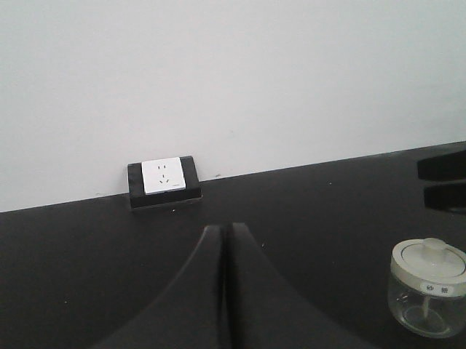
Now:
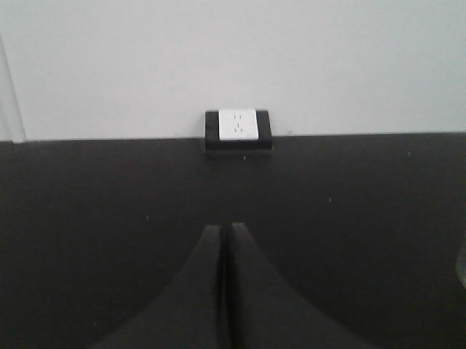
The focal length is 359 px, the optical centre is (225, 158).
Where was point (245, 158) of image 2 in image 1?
[173, 210]
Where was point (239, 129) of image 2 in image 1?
[165, 179]
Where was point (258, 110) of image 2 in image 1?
[182, 158]
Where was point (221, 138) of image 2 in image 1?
[147, 192]
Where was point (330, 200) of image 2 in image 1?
[263, 243]
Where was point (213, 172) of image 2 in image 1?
[140, 231]
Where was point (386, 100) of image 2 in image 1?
[302, 134]
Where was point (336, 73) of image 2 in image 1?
[252, 113]
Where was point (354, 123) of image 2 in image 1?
[278, 158]
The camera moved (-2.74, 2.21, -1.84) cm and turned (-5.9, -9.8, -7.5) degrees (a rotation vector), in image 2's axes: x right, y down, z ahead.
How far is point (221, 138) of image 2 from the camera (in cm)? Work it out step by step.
In image 1: (147, 192)
Lens distortion: small
Without the rotation = (147, 192) rotated by (5.9, 9.8, 7.5) degrees = (208, 148)
Parallax in x = 208 - 221 = -13 px
Pixels from centre = 208 - 225 = -17 px
Depth = (focal length · move right - pixels from centre · move ahead) / parallax = (359 · (-2.74) - (-17) · (-1.84)) / (-13) = (-983.66 - 31.28) / (-13) = -1014.94 / (-13) = 78.1 cm
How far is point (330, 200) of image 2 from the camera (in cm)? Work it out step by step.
In image 1: (263, 243)
Lens distortion: small
Without the rotation = (263, 243) rotated by (5.9, 9.8, 7.5) degrees = (316, 215)
Parallax in y = 215 - 200 = 15 px
Pixels from centre = 215 - 158 = 57 px
Depth = (focal length · move down - pixels from centre · move ahead) / parallax = (359 · 2.21 - 57 · (-1.84)) / 15 = (793.39 - (-104.88)) / 15 = 898.27 / 15 = 59.9 cm
